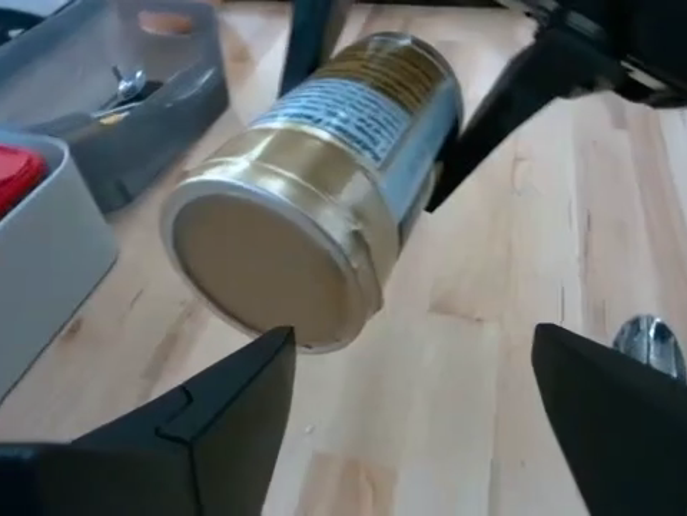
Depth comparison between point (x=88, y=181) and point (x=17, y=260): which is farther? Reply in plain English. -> It would be point (x=88, y=181).
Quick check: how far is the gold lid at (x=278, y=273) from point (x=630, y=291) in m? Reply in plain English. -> Roughly 0.247 metres in a straight line.
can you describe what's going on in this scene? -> a dark gripper is holding a tilted cylindrical container above a light wooden surface, while another pair of dark jaws sits open in the foreground. there are two bins on the left, one with something red in it and one with a metal item inside. a shiny metal object is partly visible on the right.
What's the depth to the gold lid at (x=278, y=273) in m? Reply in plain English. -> It's roughly 0.115 metres from the lens.
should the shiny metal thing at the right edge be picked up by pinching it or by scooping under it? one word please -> pinching
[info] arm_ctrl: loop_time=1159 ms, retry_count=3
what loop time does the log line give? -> the loop time is 1159 ms.
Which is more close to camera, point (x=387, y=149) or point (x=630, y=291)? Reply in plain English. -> It's point (x=387, y=149).
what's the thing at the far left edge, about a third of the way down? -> it's something red sitting in a light grey or white bin.
